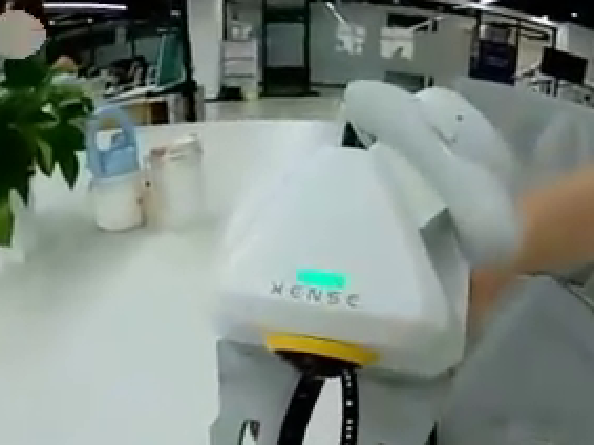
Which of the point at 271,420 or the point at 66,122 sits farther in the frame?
the point at 66,122

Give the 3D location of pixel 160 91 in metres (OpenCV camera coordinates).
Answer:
(-0.564, -0.582, 1.769)

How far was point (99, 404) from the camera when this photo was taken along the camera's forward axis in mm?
344

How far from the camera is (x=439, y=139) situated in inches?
3.69

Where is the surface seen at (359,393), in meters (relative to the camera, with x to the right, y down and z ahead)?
(0.022, 0.057, 0.139)

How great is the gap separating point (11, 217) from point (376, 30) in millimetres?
5493

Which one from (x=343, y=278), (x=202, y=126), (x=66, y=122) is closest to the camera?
(x=343, y=278)

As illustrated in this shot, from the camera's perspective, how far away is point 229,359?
0.147m

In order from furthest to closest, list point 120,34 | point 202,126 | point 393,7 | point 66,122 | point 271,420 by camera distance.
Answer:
point 393,7
point 120,34
point 202,126
point 66,122
point 271,420

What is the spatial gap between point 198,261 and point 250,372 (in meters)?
0.464

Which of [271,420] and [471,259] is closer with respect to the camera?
[471,259]

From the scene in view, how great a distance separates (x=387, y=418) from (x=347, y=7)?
5824 millimetres

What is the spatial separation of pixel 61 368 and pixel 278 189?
15.63 inches

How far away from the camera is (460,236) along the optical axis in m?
0.096

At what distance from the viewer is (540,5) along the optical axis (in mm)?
4764

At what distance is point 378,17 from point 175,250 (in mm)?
5424

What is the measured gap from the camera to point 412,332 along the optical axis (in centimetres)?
8.8

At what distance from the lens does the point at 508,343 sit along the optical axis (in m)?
0.290

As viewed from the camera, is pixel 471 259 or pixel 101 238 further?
pixel 101 238

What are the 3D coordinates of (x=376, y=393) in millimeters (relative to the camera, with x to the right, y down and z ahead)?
(27, 56, 137)

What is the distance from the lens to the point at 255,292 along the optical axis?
0.090 meters

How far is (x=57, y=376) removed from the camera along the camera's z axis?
1.232ft
